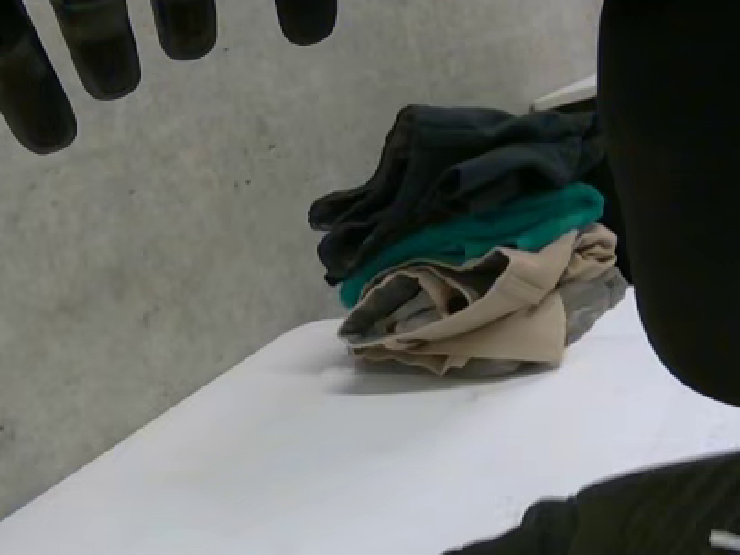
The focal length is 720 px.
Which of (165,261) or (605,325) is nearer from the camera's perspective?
(605,325)

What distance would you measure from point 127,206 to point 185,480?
34.4 centimetres

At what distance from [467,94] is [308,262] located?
63.8cm

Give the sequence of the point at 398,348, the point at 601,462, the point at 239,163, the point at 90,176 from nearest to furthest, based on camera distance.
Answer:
the point at 601,462
the point at 398,348
the point at 90,176
the point at 239,163

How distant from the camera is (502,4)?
1676 mm

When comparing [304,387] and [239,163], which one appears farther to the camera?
[239,163]

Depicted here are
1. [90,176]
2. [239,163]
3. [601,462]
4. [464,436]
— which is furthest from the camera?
[239,163]

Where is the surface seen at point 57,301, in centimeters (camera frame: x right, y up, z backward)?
(-32.3, -2.5, -72.1)

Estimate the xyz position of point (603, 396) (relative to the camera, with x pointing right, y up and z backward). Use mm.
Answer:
(170, -87, -535)

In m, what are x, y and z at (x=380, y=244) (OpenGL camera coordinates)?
(0.008, 0.029, -0.652)

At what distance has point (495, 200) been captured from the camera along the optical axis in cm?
58.0

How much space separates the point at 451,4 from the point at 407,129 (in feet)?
3.290

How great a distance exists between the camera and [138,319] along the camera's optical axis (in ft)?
2.618

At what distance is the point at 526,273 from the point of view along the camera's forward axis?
58.9 centimetres

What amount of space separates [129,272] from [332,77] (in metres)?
0.505

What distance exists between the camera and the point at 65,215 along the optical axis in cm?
73.9

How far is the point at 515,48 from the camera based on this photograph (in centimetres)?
171.0

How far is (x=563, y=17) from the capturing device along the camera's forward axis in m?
1.987

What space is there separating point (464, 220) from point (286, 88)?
538 mm

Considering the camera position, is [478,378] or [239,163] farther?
[239,163]

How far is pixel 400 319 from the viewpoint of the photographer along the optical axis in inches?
25.64

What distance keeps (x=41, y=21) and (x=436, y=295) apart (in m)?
0.507

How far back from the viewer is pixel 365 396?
0.668 metres
